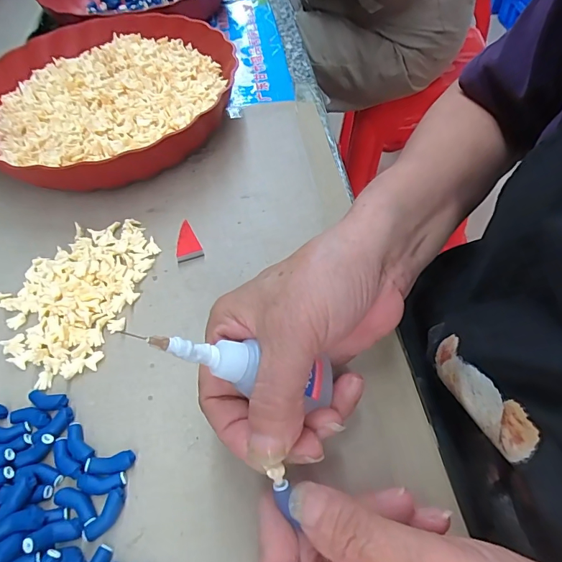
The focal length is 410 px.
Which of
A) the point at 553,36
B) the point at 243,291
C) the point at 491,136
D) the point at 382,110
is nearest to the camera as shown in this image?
the point at 243,291

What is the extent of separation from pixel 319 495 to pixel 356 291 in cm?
8.3

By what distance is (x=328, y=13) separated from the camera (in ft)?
2.488

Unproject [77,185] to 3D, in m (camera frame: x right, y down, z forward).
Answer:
(-0.159, -0.075, 0.313)

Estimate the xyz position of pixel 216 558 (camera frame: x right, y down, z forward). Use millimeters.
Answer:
(-30, 128, 194)

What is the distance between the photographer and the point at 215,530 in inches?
7.91

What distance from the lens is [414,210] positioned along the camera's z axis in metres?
0.228

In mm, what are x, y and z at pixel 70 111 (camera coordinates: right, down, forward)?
(-194, -156, 365)

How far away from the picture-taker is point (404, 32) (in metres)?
0.723

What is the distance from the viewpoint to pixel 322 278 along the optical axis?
181mm

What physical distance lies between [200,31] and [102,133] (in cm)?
15.3

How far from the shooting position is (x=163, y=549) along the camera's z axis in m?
0.197

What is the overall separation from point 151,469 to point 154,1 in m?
0.581

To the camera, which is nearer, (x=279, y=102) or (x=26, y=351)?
(x=26, y=351)

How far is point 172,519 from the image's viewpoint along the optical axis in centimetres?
20.4

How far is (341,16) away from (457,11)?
0.205 metres

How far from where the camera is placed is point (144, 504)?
208mm

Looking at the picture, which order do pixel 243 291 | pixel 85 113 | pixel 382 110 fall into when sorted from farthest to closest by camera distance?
pixel 382 110 > pixel 85 113 > pixel 243 291

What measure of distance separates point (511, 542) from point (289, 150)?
1.005 ft

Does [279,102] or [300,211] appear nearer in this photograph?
[300,211]

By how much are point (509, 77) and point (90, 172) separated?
0.292m

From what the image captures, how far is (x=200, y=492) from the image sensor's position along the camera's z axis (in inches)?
8.26
